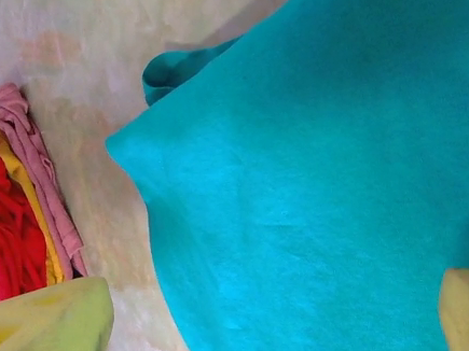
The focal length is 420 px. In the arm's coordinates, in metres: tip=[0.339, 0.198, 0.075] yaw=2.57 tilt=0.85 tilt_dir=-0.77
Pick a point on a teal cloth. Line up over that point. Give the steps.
Teal cloth: pixel (401, 128)
Where the gripper would land: (357, 242)
Error right in the picture ≈ 0.009 m
Error up in the picture ≈ 0.033 m
Picture right, in the arm's axes = (cos(yaw), sin(yaw)) = (cos(2.57), sin(2.57)) = (-0.841, 0.541)
Picture up, in the arm's axes = (-sin(yaw), cos(yaw)) = (-0.541, -0.841)
Move = error right × picture right + error up × picture up = 0.009 × (-0.841, 0.541) + 0.033 × (-0.541, -0.841) = (-0.025, -0.023) m
New position = tip + move = (0.339, 0.198) + (-0.025, -0.023) = (0.314, 0.175) m
Length of the move = √((-0.025)² + (-0.023)²) = 0.034 m
Already lined up (within 0.02 m)? 0.034 ≥ 0.02, so no
